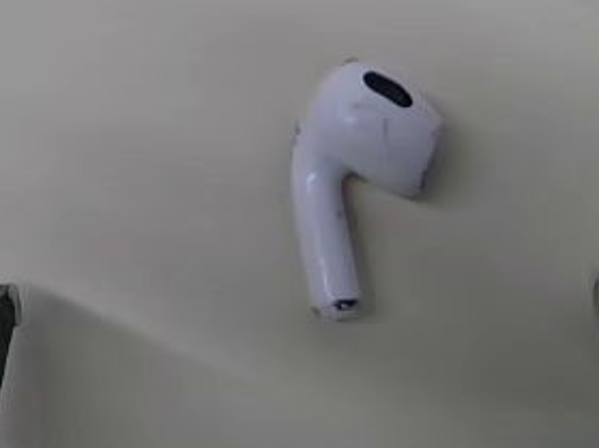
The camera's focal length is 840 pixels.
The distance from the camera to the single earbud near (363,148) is 10.2 cm.
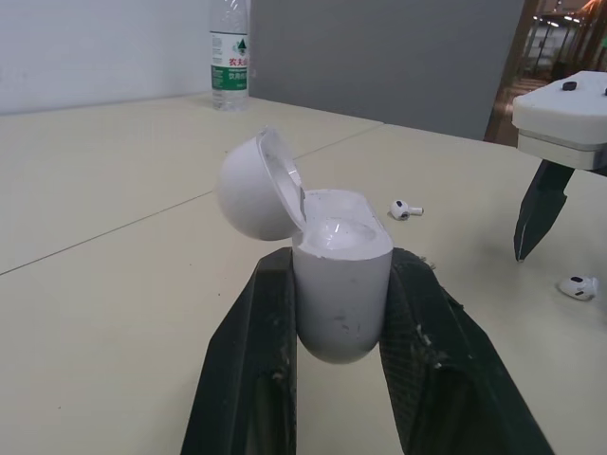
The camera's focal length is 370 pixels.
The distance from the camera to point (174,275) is 22.2 cm.
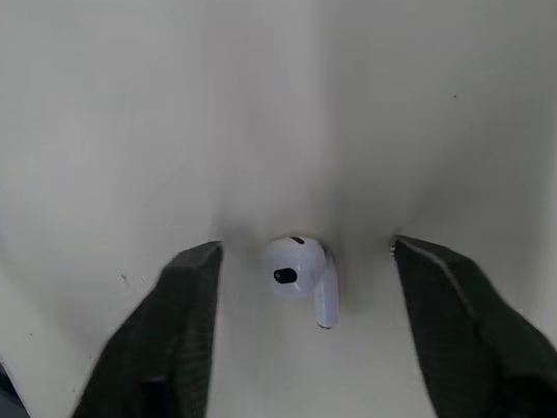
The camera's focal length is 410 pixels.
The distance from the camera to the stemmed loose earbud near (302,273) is 9.9 cm.
